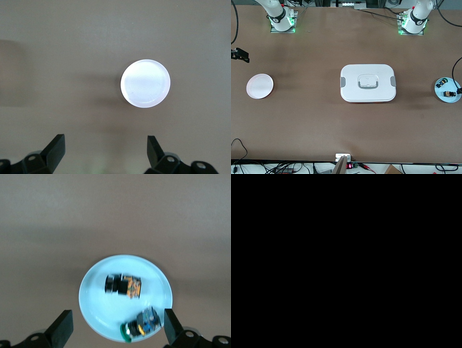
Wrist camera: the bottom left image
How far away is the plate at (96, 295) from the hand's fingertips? It measures 170 millimeters.
